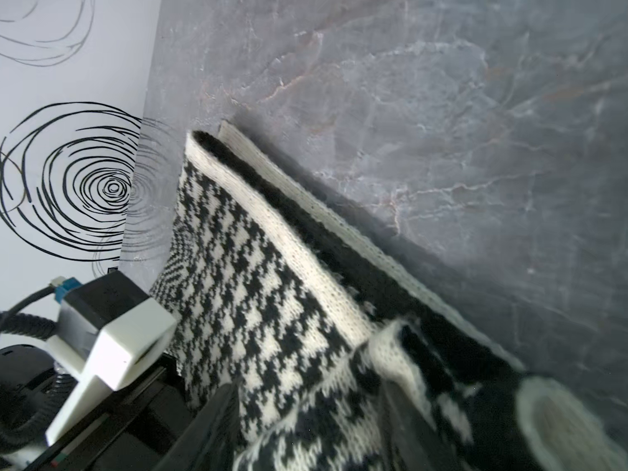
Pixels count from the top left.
remaining stroke from the gripper tips to the cloth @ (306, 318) - 0.045 meters.
the cloth sideways distance from gripper - 0.002 meters to the left.
